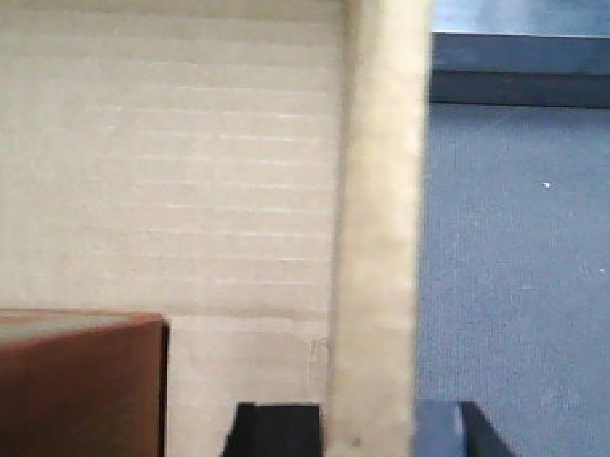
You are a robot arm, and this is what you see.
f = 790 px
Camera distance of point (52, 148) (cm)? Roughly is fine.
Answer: about 25 centimetres
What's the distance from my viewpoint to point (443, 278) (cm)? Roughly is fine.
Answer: about 59 centimetres
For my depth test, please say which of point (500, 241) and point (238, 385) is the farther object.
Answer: point (500, 241)
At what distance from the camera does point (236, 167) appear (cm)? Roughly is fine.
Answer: about 26 centimetres
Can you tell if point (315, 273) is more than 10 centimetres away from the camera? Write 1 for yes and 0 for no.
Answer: 1
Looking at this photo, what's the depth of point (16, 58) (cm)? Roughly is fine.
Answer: about 26 centimetres
